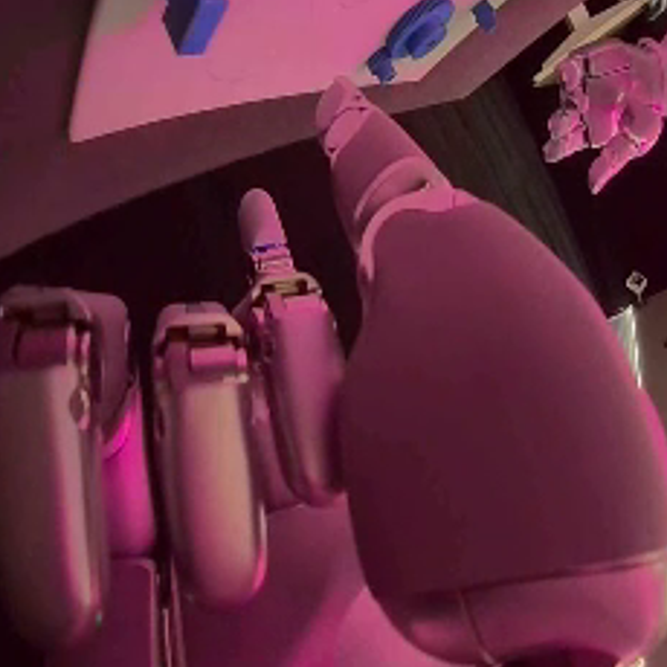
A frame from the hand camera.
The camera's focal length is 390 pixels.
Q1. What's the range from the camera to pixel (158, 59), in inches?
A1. 5.7 inches

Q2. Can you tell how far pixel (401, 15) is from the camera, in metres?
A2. 0.239 metres

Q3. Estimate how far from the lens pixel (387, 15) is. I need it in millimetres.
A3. 229 millimetres

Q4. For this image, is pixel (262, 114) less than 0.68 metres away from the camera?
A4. yes

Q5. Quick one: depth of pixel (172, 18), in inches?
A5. 4.2 inches

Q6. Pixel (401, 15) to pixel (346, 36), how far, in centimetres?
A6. 4.9 centimetres

